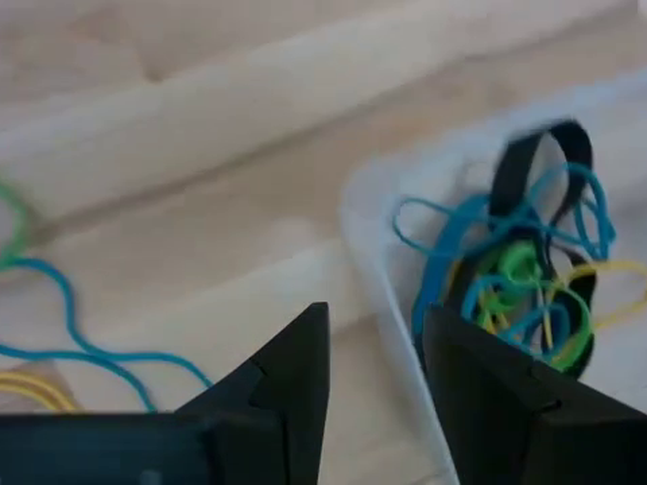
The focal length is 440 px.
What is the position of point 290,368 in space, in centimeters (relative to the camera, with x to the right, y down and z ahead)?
(-0.5, 2.1, 7.1)

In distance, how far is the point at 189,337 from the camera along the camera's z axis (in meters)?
0.202

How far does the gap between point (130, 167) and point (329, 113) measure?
0.086m

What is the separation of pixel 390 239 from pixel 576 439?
16.6cm

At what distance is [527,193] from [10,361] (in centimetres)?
23.5

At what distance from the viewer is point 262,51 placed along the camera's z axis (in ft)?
0.587

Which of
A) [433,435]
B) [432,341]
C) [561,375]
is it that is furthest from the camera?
[433,435]

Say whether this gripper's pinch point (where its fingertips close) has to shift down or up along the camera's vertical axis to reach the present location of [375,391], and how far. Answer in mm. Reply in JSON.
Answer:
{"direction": "down", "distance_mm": 60}

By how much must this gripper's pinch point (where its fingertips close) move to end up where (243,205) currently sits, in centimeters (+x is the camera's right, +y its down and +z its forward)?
(-4.9, -3.6, 8.4)

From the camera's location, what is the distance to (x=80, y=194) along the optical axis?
6.97 inches

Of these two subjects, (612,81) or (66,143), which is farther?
(612,81)

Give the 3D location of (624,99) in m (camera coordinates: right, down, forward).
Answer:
(0.158, -0.075, 0.222)

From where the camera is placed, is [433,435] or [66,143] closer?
[66,143]

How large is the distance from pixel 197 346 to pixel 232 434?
17.8 cm

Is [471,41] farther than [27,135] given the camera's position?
Yes

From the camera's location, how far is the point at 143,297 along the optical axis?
0.193 meters

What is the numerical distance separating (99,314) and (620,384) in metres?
0.309

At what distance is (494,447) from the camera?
6.8cm

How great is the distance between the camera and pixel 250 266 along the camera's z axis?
7.88 inches

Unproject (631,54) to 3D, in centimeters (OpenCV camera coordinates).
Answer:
(15.8, -9.6, 21.6)

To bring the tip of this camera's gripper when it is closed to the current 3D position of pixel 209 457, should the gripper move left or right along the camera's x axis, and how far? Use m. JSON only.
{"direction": "left", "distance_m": 0.023}

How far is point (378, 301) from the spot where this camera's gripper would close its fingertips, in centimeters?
11.1

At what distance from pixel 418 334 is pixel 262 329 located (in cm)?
7.8

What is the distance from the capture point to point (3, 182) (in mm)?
170

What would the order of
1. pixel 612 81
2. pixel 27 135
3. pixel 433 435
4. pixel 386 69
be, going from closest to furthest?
1. pixel 27 135
2. pixel 386 69
3. pixel 612 81
4. pixel 433 435

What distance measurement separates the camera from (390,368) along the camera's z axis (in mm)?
231

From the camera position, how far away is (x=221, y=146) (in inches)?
7.26
